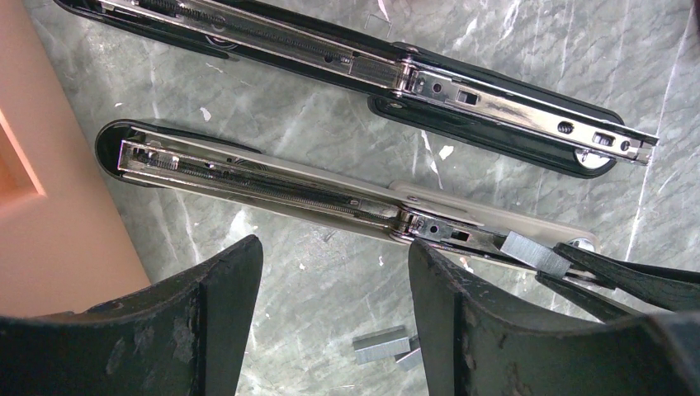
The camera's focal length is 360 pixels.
Which lies at a shorter distance from the camera: point (466, 238) or point (404, 336)? Reply in plain English.
Point (466, 238), I think.
Measure the straight-line distance from point (359, 372) to point (466, 238). Report lengths in centimetres. Reply in plain English.
The distance is about 12.1 centimetres.
Depth ordering question: point (359, 372) in front of point (422, 157) relative to the camera?
No
Tell me if point (498, 379) is farther away than point (537, 49).
No
